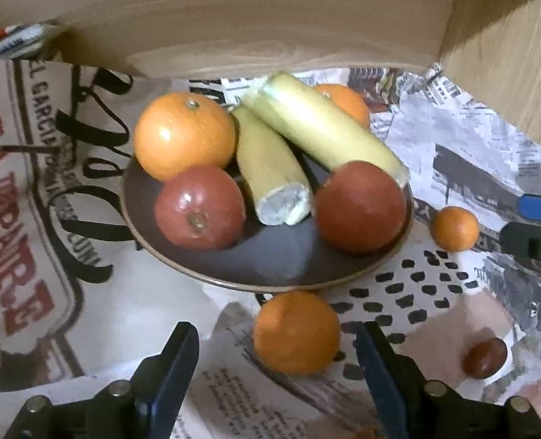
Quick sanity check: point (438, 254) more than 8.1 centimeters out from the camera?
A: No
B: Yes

B

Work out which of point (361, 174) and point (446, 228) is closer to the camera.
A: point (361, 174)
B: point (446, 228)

A

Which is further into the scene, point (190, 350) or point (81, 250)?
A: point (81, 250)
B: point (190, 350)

A

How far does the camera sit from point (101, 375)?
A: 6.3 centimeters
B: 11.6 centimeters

B

